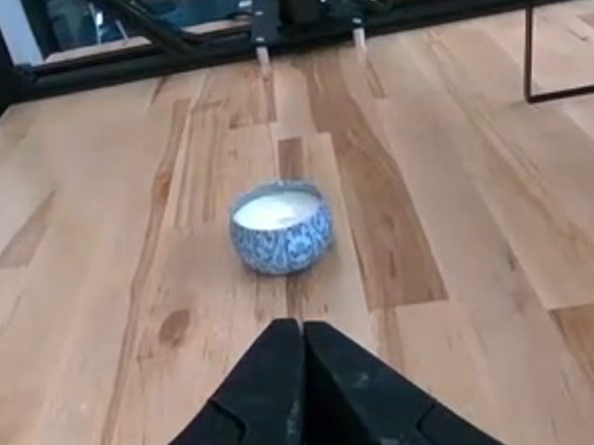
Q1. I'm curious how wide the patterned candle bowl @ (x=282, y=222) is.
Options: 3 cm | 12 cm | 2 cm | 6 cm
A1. 6 cm

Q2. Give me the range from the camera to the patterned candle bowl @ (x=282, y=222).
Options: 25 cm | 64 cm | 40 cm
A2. 40 cm

